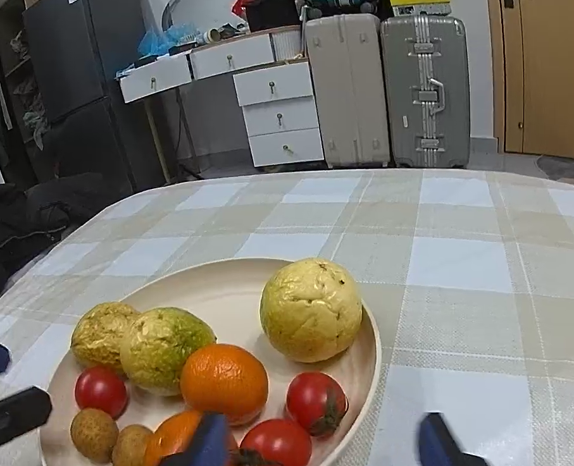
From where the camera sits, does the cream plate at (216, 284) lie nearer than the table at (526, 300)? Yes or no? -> no
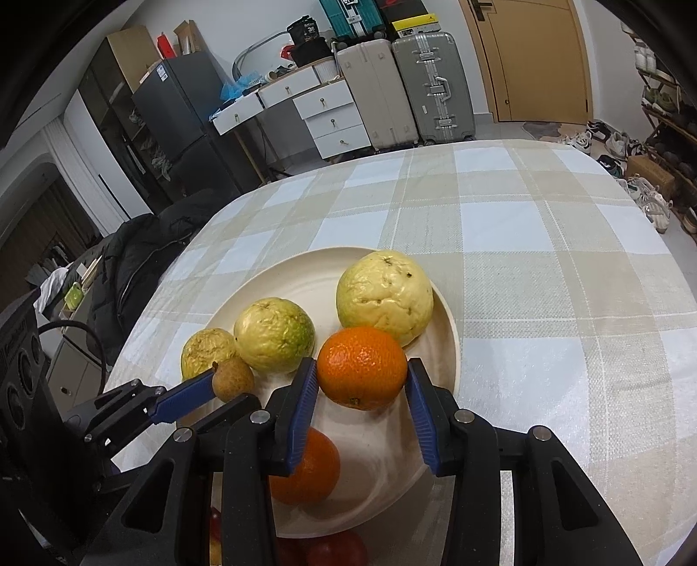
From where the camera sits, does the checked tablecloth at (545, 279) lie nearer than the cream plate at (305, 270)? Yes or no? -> yes
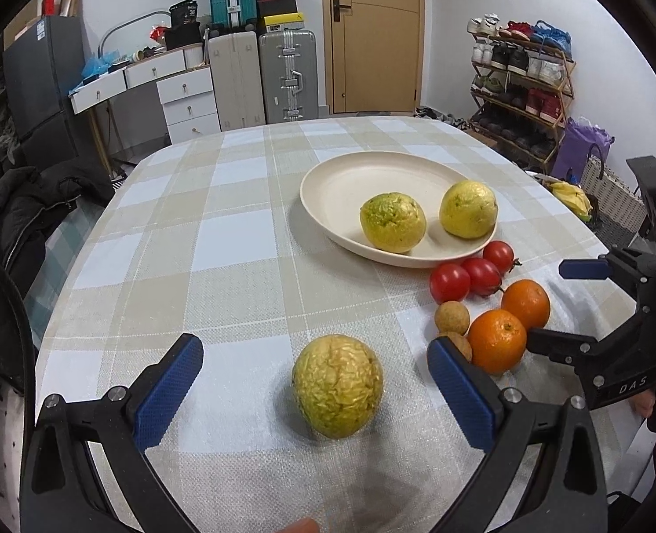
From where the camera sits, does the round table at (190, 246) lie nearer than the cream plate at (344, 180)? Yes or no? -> yes
